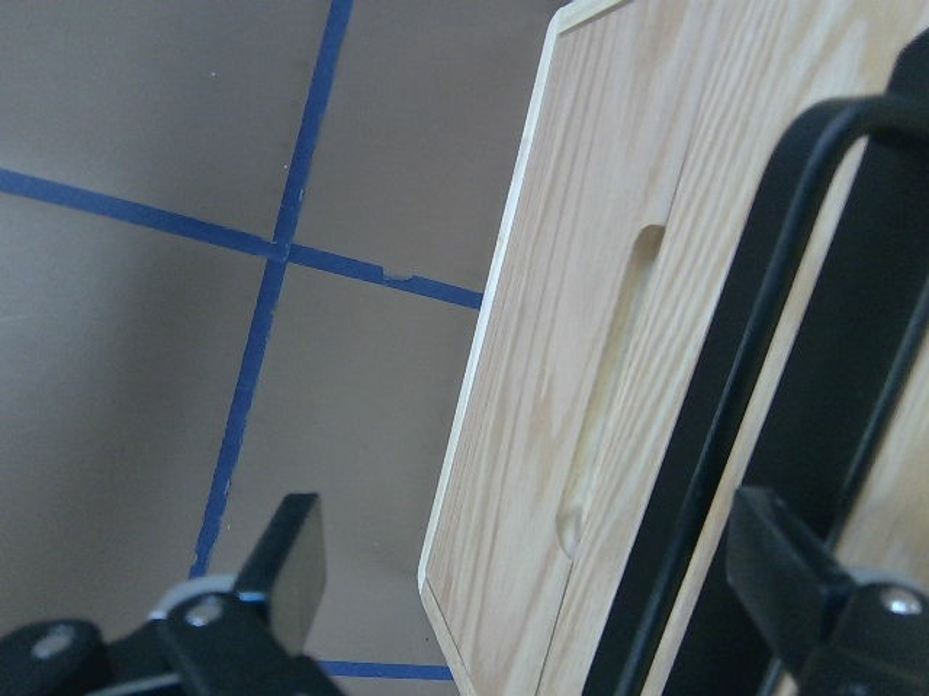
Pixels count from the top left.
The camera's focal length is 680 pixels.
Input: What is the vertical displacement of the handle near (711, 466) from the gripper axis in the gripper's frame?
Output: Just 1.9cm up.
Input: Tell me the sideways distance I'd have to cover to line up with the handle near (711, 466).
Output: It's 3.6cm to the right.
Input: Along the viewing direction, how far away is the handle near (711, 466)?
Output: Approximately 13.5cm.
